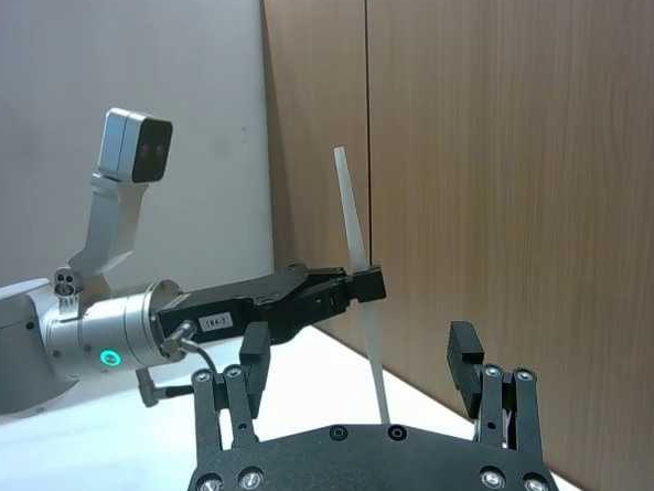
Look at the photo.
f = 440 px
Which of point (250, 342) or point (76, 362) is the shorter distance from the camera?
point (250, 342)
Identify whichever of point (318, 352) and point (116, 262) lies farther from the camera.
point (318, 352)
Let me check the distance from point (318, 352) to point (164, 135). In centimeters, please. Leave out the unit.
51.9
